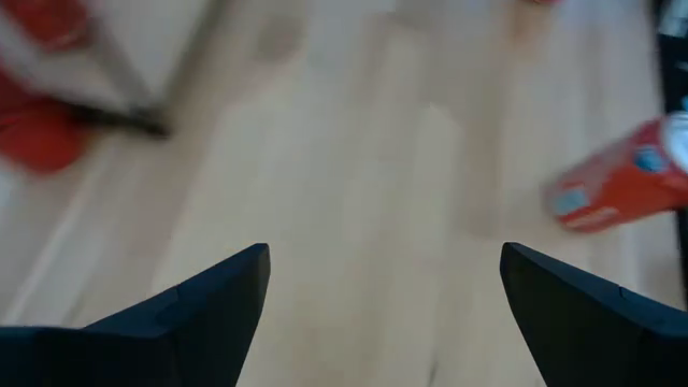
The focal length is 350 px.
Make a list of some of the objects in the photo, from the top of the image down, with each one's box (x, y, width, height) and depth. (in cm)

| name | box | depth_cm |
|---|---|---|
| red object | [0, 0, 88, 51] | 27.0 |
| red object | [0, 100, 87, 74] | 26.6 |
| black object | [60, 101, 111, 39] | 30.6 |
| red soda can | [545, 112, 143, 120] | 24.2 |

